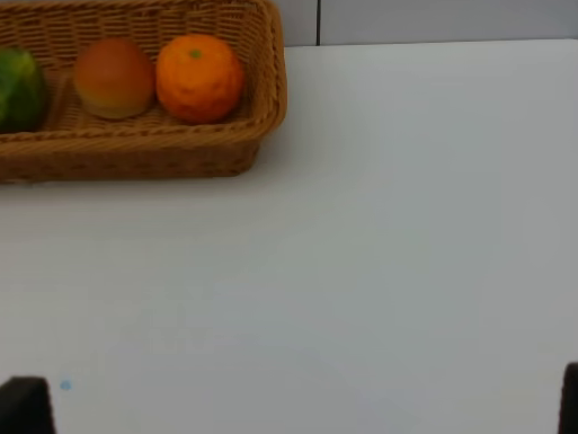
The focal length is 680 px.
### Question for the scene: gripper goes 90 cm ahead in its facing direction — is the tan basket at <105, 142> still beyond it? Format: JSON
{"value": false}

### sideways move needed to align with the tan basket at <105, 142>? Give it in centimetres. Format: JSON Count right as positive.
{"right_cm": -13.1}

